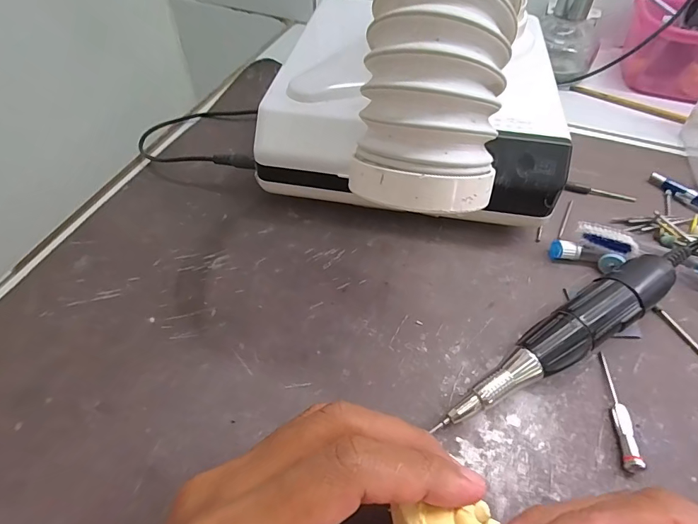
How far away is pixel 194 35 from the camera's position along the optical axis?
0.588m

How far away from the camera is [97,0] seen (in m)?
0.412

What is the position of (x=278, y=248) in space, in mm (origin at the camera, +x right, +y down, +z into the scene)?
(-47, -9, 266)

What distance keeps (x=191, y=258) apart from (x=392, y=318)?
134 mm

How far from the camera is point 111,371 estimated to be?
0.216m

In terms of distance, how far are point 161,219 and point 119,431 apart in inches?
5.63

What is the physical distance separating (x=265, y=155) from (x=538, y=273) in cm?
19.1

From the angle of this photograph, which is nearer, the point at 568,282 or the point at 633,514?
the point at 633,514

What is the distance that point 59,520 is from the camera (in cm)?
17.2

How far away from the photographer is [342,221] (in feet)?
0.917

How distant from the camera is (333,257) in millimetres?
262

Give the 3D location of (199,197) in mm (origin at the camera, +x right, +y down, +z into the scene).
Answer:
(-110, -47, 297)

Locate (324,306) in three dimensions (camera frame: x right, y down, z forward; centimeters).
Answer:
(-1.4, 2.6, 23.9)

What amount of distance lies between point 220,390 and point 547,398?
170mm

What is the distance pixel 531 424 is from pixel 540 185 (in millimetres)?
133

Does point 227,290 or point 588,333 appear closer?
point 588,333

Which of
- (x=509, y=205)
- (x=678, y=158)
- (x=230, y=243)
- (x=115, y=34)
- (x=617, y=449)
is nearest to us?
(x=617, y=449)

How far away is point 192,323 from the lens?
0.762 feet

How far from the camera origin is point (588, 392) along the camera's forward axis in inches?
8.20

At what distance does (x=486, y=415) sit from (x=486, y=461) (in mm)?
22

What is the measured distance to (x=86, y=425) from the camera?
19.7cm

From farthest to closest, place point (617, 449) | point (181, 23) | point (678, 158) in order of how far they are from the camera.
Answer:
point (181, 23) > point (678, 158) > point (617, 449)

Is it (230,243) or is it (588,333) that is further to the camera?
(230,243)
